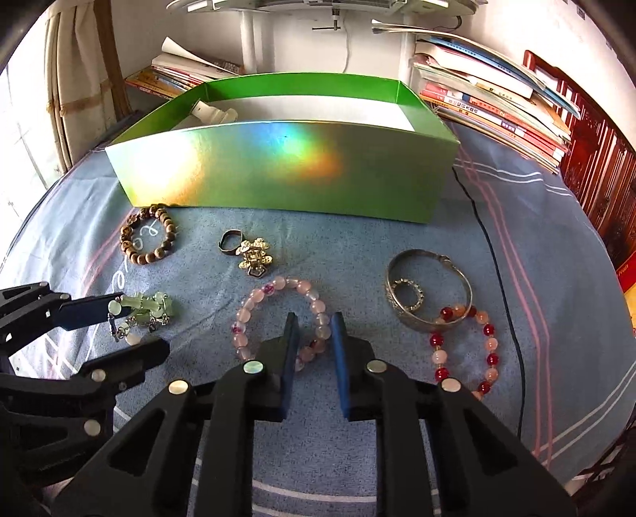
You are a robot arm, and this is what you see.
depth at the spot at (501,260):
155mm
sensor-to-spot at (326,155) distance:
140mm
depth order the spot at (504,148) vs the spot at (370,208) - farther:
the spot at (504,148)
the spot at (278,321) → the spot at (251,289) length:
27mm
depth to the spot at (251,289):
143mm
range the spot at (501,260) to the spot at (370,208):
117mm
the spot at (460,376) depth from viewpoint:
107mm
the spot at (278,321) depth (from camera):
131mm
